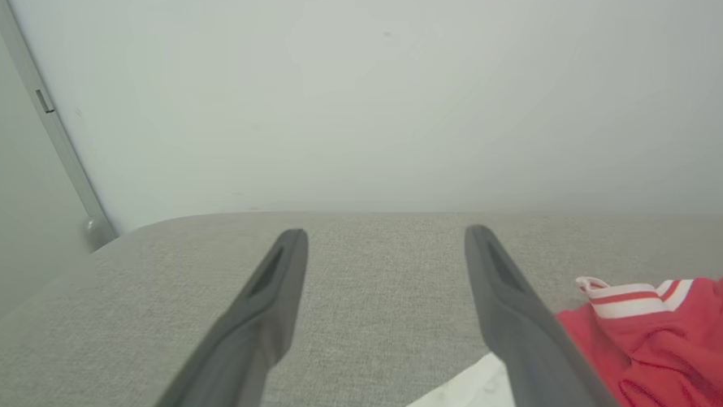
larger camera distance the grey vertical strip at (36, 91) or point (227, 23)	The grey vertical strip at (36, 91).
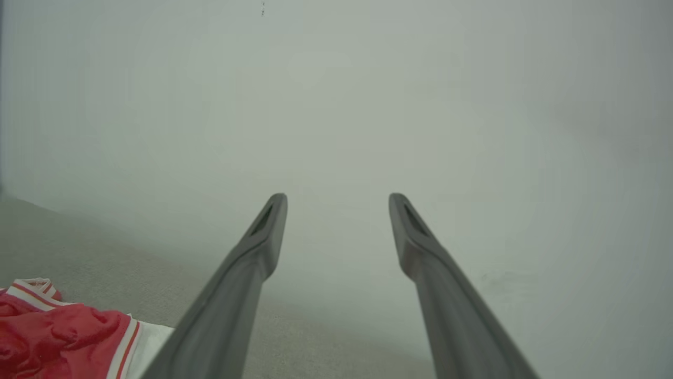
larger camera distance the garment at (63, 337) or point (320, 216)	Point (320, 216).
